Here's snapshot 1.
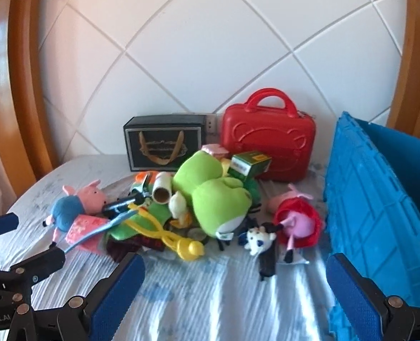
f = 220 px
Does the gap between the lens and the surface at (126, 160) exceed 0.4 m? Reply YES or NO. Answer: YES
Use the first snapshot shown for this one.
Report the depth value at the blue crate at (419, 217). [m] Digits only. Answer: 0.141
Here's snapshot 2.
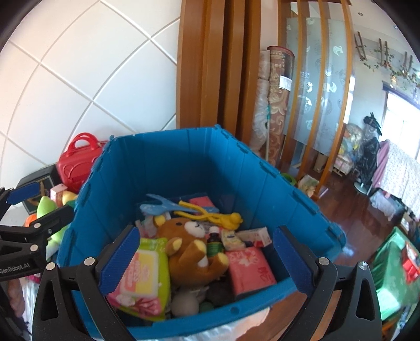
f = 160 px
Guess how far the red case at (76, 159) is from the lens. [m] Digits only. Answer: 0.518
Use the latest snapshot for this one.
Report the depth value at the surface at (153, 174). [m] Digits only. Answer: 0.603
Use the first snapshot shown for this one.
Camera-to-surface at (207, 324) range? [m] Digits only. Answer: 0.334
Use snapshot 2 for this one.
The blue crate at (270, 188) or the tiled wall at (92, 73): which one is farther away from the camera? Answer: tiled wall
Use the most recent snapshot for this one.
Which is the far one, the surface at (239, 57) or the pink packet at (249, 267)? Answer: surface at (239, 57)
